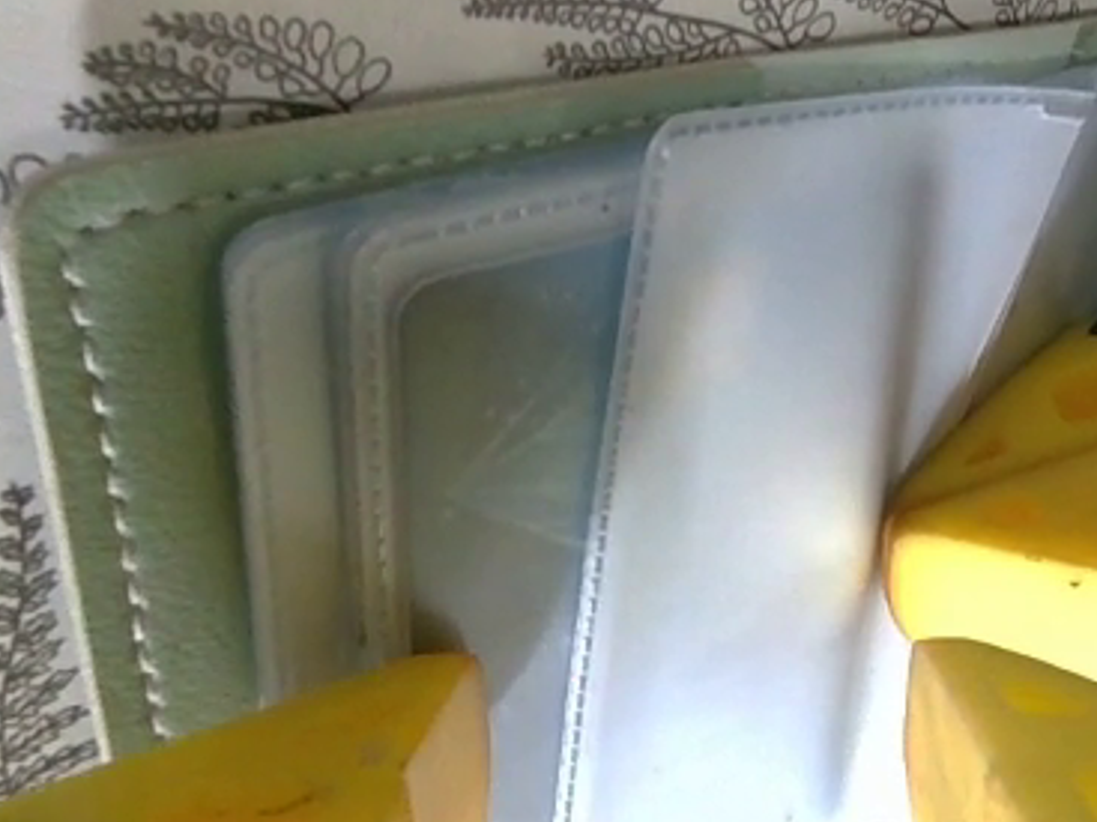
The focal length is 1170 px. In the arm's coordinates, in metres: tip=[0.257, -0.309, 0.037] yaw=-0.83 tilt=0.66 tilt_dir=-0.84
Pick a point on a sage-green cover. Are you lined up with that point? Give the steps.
Sage-green cover: at (112, 252)
Spot straight below the gripper: (581, 590)
Gap right in the picture ≈ -0.031 m
Gap up in the picture ≈ 0.042 m
Picture right, in the arm's axes = (cos(yaw), sin(yaw)) = (cos(-0.83), sin(-0.83)) = (0.675, -0.738)
Picture up, in the arm's axes = (-sin(yaw), cos(yaw)) = (0.738, 0.675)
Move = gap right × picture right + gap up × picture up = -0.031 × (0.675, -0.738) + 0.042 × (0.738, 0.675) = (0.010, 0.051) m
Target = tip + move = (0.257, -0.309) + (0.010, 0.051) = (0.267, -0.258) m
Distance to move = √(0.010² + 0.051²) = 0.052 m
Lined up (within 0.02 m)? 0.052 ≥ 0.02, so no
